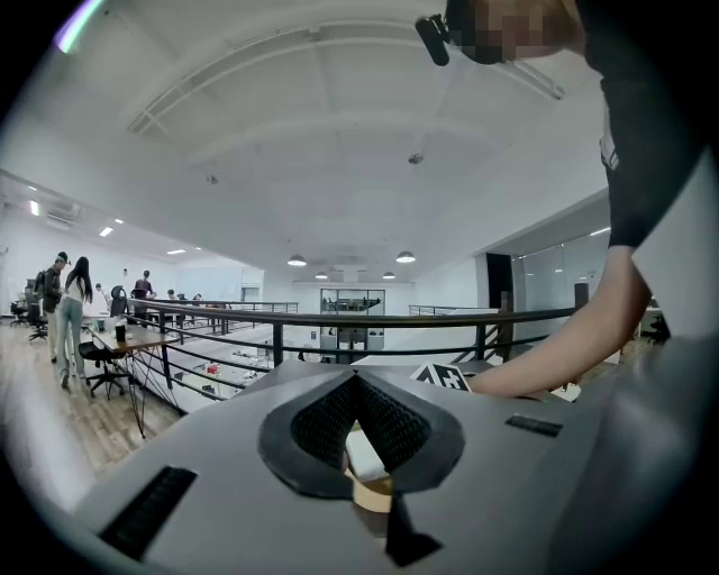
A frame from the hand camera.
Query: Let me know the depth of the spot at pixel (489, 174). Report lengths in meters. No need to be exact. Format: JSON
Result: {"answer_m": 2.3}
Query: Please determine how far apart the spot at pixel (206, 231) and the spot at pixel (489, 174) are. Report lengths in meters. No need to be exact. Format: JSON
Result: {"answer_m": 5.7}
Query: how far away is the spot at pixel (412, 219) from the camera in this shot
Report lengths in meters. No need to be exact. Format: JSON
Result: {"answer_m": 4.6}
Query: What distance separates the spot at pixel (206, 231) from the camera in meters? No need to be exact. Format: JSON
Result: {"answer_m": 2.8}
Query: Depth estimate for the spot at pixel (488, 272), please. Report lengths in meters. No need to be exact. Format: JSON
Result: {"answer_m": 3.6}
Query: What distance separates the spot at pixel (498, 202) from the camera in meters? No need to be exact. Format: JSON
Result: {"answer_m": 2.3}
